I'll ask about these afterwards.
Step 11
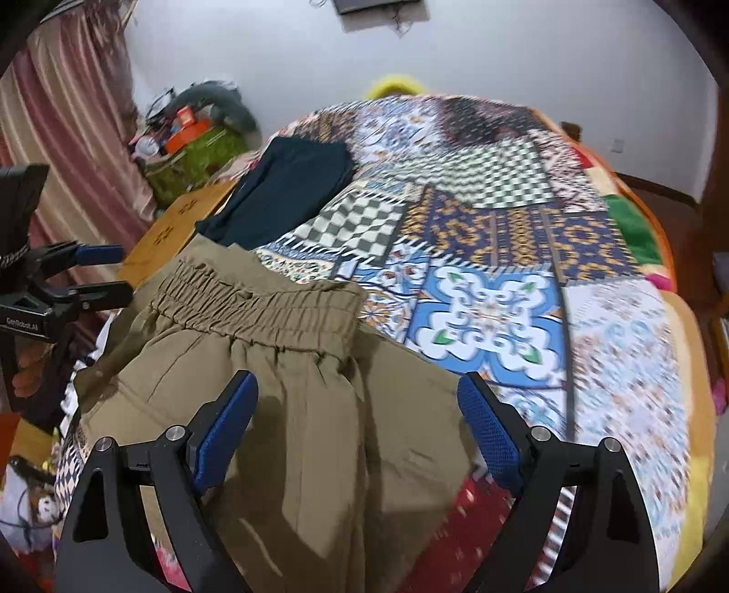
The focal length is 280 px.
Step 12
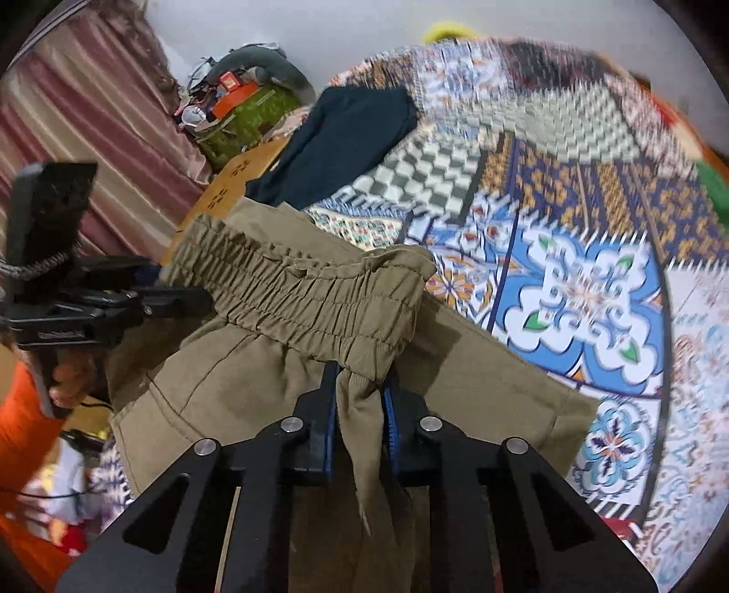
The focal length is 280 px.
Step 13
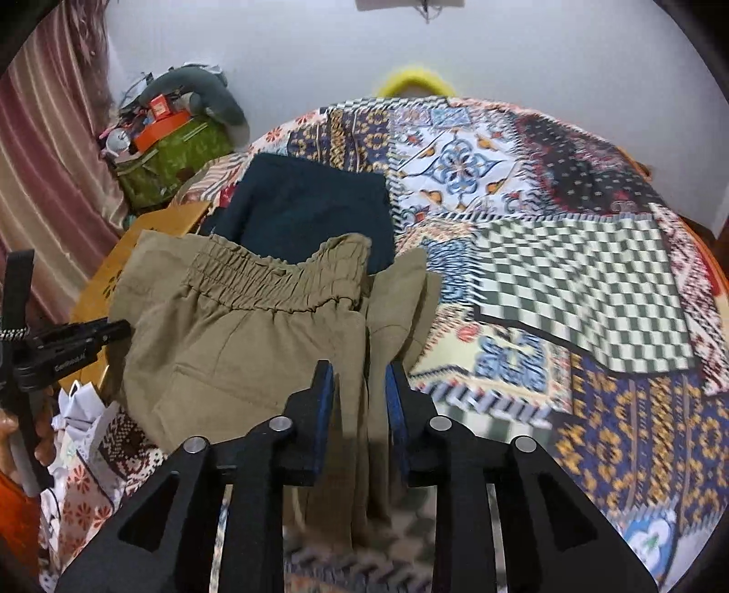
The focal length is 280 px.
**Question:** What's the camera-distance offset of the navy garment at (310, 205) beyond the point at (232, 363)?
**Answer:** 119 millimeters behind.

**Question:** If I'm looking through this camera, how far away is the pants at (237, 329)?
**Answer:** It's roughly 185 millimeters from the lens.

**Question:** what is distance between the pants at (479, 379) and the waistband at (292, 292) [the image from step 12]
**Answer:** About 106 millimeters.

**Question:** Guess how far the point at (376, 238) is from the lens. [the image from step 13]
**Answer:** I'd estimate 276 millimeters.

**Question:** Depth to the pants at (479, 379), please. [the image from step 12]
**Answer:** It's about 121 millimeters away.

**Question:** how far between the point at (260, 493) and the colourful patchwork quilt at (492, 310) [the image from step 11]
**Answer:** Looks like 227 millimeters.

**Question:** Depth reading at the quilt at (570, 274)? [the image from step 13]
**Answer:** Estimated at 217 millimeters.

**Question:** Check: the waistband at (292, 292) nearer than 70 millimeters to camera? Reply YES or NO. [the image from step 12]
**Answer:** NO

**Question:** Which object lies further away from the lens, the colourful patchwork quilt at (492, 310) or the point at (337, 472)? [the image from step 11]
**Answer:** My answer is the colourful patchwork quilt at (492, 310).

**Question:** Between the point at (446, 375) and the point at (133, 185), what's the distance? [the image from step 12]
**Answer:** roughly 1846 millimeters

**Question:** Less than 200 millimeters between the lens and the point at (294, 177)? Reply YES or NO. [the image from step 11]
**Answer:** NO

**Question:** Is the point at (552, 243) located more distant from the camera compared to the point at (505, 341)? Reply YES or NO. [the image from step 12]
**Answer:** YES

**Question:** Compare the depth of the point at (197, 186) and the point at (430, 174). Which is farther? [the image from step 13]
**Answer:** The point at (197, 186) is the farther one.

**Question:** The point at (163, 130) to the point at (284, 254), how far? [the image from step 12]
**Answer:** Best guess: 1970 millimeters.

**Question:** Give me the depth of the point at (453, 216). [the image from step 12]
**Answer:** I'd say 210 millimeters.

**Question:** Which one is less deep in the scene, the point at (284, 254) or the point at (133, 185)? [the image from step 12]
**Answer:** Looks like the point at (284, 254).

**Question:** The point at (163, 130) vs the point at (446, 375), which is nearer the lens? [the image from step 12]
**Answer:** Closer: the point at (446, 375)

